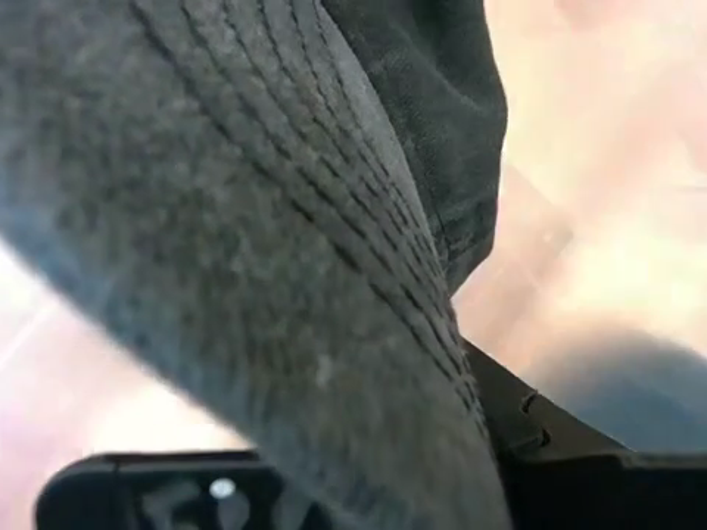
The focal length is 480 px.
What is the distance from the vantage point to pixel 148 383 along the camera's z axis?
0.228 metres

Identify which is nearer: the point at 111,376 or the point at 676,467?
the point at 676,467

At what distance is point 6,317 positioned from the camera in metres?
0.206

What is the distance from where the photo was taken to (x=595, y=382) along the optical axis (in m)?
0.303

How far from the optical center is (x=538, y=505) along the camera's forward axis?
5.2 cm

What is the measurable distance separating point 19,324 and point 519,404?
8.41 inches

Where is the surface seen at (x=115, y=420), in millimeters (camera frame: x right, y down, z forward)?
(-108, 71, 226)

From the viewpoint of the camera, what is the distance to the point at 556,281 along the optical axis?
0.281 m

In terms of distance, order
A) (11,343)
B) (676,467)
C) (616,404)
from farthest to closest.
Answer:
(616,404) → (11,343) → (676,467)

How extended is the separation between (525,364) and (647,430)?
5.07 inches

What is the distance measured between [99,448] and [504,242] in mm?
227

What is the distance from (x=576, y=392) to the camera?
300 mm

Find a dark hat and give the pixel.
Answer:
(286,265)

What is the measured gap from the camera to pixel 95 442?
22.5cm

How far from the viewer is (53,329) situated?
212mm

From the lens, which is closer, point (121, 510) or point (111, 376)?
point (121, 510)

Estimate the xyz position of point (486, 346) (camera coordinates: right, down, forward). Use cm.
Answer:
(7.9, 4.8, 27.6)

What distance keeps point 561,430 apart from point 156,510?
0.051 m
